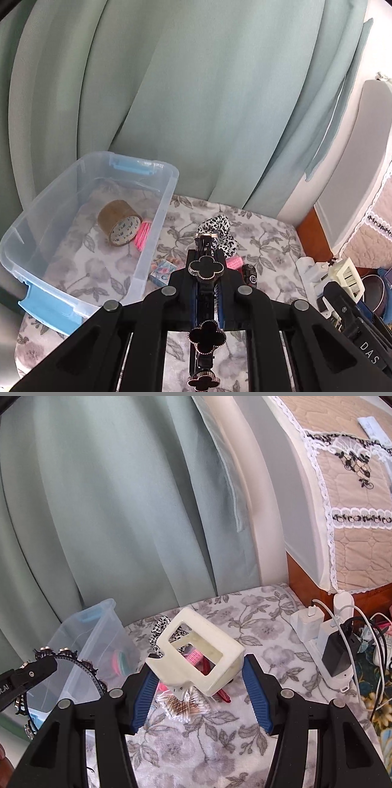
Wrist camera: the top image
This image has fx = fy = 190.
distance camera to the headband near column 206, row 301: 8.3 cm
camera range to point column 114, row 291: 26.9 cm
d(the headband near column 206, row 301, point column 260, row 166): 37.6 cm
camera distance point column 260, row 166 minus point column 220, row 112: 5.7 cm
point column 327, row 181 or point column 191, row 115 in front: Point column 191, row 115
distance camera to point column 247, row 179: 43.8 cm
point column 255, row 195 observed depth: 48.1 cm
straight-line distance point column 114, row 291 to point column 247, row 179: 37.9 cm
